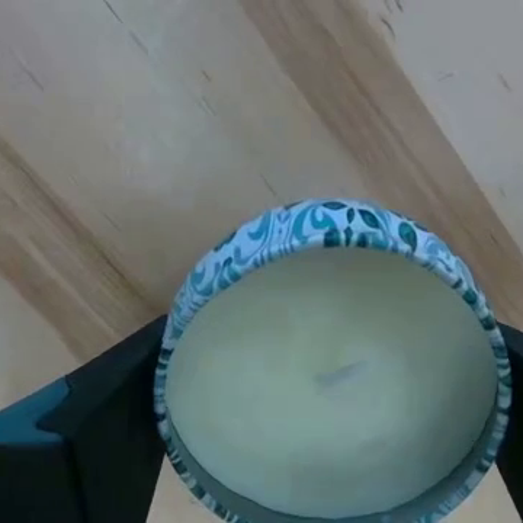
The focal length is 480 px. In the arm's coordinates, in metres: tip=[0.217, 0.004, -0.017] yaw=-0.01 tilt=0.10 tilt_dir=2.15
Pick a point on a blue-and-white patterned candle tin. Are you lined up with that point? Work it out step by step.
Blue-and-white patterned candle tin: pixel (330, 379)
Where the gripper would land: (330, 343)
Offset right in the picture ≈ 0.000 m
Offset up in the picture ≈ 0.004 m
Picture right, in the arm's axes = (cos(yaw), sin(yaw)) = (cos(-0.01), sin(-0.01)) = (1.000, -0.010)
Picture up, in the arm's axes = (-sin(yaw), cos(yaw)) = (0.010, 1.000)
Move = offset right · picture right + offset up · picture up = 0.000 · (1.000, -0.010) + 0.004 · (0.010, 1.000) = (0.000, 0.004) m
Target = tip + move = (0.217, 0.004) + (0.000, 0.004) = (0.217, 0.008) m
Length of the move = √(0.000² + 0.004²) = 0.004 m
Lined up (within 0.02 m)? 0.004 < 0.02, so yes
